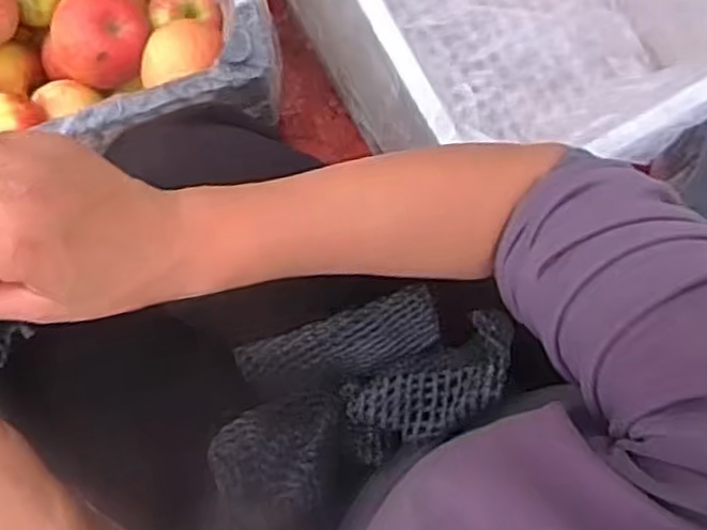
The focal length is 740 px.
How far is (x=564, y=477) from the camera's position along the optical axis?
26.6 centimetres

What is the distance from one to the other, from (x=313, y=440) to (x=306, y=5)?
0.450 meters

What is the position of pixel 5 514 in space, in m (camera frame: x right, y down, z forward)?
(-0.163, 0.117, 0.332)

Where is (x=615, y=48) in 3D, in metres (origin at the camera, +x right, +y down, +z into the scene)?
(0.284, -0.235, 0.827)

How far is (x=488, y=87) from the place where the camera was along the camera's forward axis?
0.829 metres

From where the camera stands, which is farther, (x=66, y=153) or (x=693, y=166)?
(x=693, y=166)

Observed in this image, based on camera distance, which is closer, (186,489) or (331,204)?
(331,204)

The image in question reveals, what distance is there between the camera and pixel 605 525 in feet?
0.786

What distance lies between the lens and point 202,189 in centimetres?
35.3

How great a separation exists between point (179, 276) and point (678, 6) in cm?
62.3

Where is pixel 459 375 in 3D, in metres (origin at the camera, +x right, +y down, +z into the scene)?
(0.060, 0.063, 0.420)

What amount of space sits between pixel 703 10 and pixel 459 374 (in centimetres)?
49.5

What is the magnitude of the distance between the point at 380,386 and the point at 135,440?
15.6 centimetres

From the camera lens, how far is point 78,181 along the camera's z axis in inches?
12.39

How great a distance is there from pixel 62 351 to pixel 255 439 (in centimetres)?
12.4

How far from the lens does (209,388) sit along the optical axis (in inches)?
18.16

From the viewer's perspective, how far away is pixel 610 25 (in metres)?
0.826

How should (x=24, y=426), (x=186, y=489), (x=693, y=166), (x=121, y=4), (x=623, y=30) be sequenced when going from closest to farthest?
(x=24, y=426) → (x=186, y=489) → (x=121, y=4) → (x=693, y=166) → (x=623, y=30)

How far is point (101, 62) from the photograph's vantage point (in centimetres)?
61.1

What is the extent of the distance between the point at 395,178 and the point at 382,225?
0.025m

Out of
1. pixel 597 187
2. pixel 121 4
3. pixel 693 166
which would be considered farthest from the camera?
pixel 693 166

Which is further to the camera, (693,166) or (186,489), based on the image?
(693,166)

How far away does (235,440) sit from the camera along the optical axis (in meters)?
0.433
